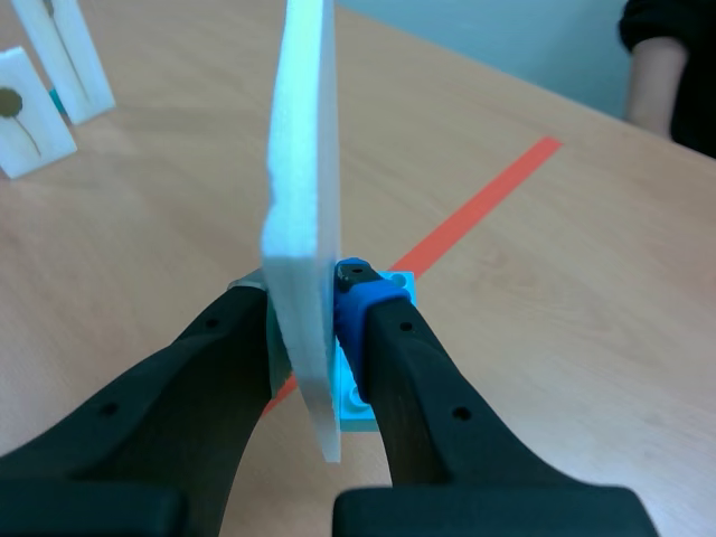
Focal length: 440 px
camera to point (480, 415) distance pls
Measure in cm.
approximately 6.4 cm
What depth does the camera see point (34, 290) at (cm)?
approximately 28.4 cm
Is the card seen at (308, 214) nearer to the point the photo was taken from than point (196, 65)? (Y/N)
Y
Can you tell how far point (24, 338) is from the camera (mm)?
approximately 261 mm
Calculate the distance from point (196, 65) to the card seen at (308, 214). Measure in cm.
approximately 52.3 cm
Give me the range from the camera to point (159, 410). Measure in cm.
approximately 6.5 cm
